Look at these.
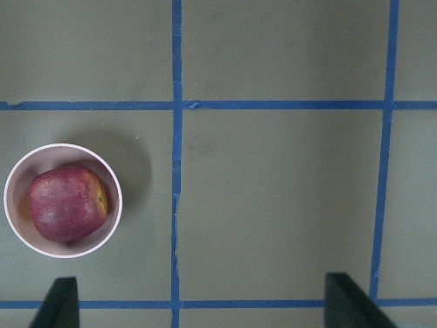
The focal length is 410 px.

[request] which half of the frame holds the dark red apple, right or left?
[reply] Left.
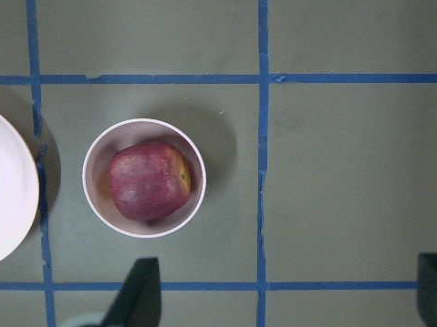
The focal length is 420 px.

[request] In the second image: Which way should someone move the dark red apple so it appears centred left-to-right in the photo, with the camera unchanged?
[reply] Right.
